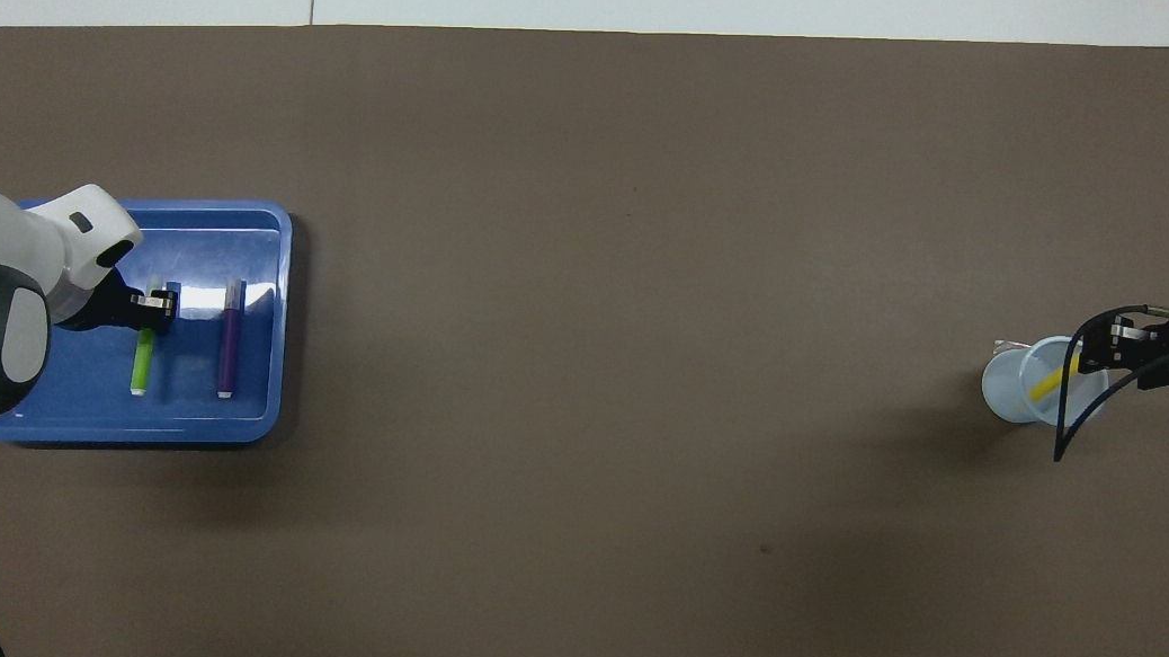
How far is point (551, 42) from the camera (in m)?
0.929
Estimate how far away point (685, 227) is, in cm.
90.1
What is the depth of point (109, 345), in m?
0.862
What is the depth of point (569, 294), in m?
0.890
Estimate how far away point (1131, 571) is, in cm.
85.2
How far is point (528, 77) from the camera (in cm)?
92.8
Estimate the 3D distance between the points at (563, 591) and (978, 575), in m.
0.457
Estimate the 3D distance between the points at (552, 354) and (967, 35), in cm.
63.2
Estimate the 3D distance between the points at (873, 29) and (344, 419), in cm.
77.5
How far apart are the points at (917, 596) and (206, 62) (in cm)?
103.2
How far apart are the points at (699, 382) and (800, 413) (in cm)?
11.8
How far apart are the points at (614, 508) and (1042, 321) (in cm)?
53.6
